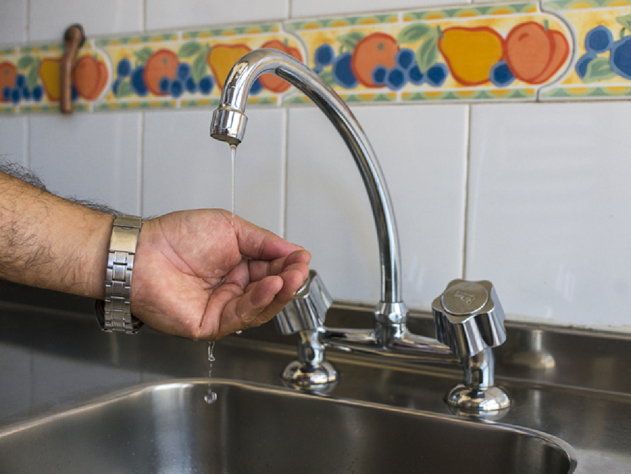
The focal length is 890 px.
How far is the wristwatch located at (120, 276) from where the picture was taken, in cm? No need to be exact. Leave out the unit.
53

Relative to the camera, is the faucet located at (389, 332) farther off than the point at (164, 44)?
No.

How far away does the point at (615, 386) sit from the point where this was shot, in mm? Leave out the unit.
585

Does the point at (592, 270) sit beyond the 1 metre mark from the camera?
No.

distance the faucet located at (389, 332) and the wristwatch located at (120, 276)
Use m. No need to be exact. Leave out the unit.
0.18

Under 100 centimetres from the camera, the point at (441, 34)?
Yes.

